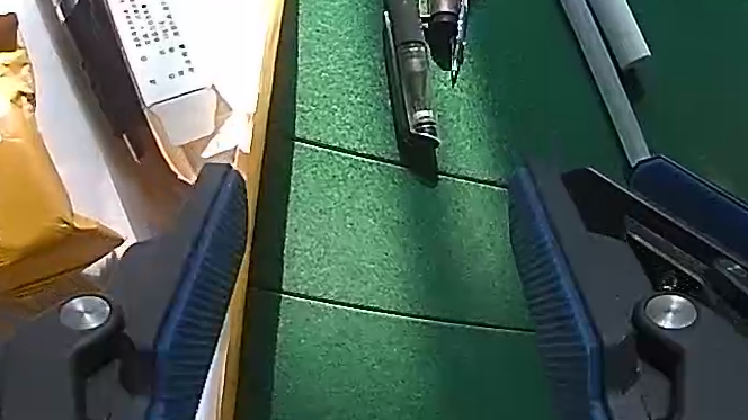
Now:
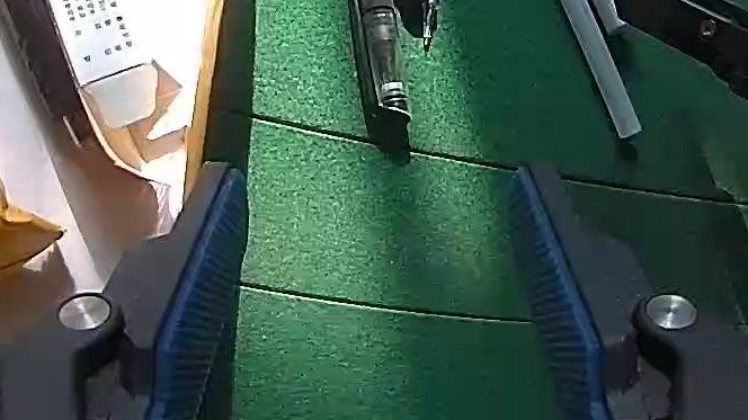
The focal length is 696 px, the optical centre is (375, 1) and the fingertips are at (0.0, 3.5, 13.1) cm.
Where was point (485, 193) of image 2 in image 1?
[505, 214]
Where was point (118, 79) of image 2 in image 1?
[181, 101]
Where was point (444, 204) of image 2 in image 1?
[468, 223]
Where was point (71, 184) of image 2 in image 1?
[128, 195]
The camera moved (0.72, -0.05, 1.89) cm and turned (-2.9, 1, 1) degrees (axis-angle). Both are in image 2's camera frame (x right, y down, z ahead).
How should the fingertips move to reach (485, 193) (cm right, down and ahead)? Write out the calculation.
In image 1: (505, 214)
Lens distortion: too large to triangulate
Depth by eye ≈ 20.9 cm
Right of the camera ≈ 3.4 cm
Down from the camera ≈ 6.0 cm
From the fingertips = (right, down, depth) − fingertips = (3.4, 6.0, 20.9) − (0.0, 3.5, 13.1) = (3.4, 2.5, 7.8) cm
Would the fingertips close on that exact spot? no
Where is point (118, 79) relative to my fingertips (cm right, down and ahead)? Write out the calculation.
In image 1: (181, 101)
Lens distortion: too large to triangulate
Depth by eye ≈ 15.1 cm
Right of the camera ≈ -5.9 cm
Down from the camera ≈ 1.8 cm
From the fingertips = (right, down, depth) − fingertips = (-5.9, 1.8, 15.1) − (0.0, 3.5, 13.1) = (-5.9, -1.7, 2.0) cm
Would the fingertips close on that exact spot? no
